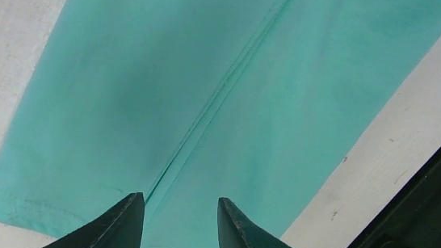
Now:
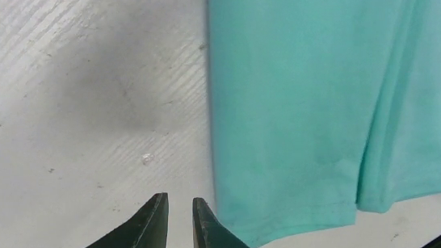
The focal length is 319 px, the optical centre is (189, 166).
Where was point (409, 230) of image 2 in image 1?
[349, 206]
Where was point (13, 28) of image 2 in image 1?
out of view
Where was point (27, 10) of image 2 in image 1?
out of view
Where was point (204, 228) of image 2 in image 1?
on the gripper
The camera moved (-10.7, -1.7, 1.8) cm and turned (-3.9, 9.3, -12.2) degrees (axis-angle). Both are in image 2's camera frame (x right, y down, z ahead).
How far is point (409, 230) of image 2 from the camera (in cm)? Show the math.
Match in image 1: (349, 206)
Lens distortion: small
Without the rotation = (349, 206) rotated by (3.9, -9.3, 12.2) degrees = (279, 208)
Shift in x = 279 − 409 = -130 px
Pixels from centre = 279 − 189 = 90 px
Depth = (focal length × move right − pixels from centre × move ahead) / shift = (319 × (-10.7) − 90 × 1.8) / (-130) = (-3413.3 − 162) / (-130) = -3575.3 / (-130) = 27.5 cm
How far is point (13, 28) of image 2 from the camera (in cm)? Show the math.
Match in image 1: out of view, so can't triangulate
Depth ≈ 14.8 cm
